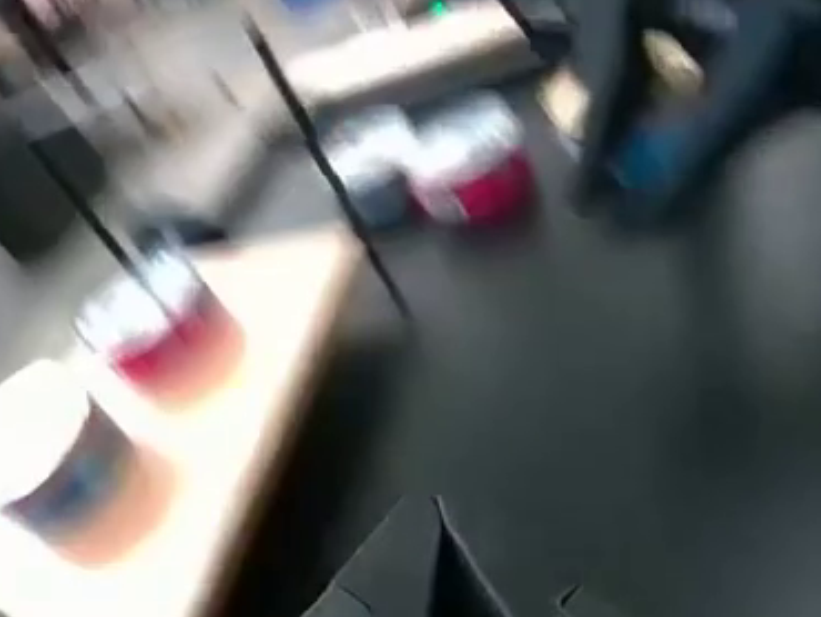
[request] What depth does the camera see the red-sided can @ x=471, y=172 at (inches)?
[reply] Its depth is about 19.2 inches.
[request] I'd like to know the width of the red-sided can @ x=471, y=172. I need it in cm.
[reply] Just about 8.0 centimeters.
